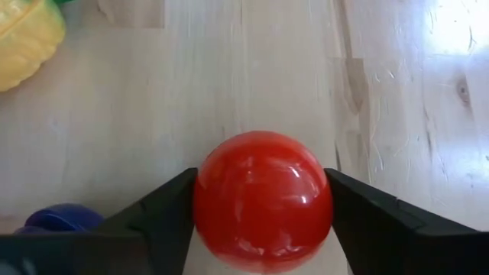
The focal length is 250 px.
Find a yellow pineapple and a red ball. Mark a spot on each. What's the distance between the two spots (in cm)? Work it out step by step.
Yellow pineapple: pixel (33, 29), depth: about 9.8 cm
Red ball: pixel (263, 202), depth: about 7.9 cm
Gap across the image: about 10.9 cm
Depth gap = 9.8 - 7.9 = 1.9 cm
Total distance = sqrt(gap across the image^2 + depth gap^2) = sqrt(10.9^2 + 1.9^2) = 11.1 cm
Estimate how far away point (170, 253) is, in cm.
7.3
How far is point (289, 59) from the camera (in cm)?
13.7
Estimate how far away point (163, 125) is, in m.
0.123
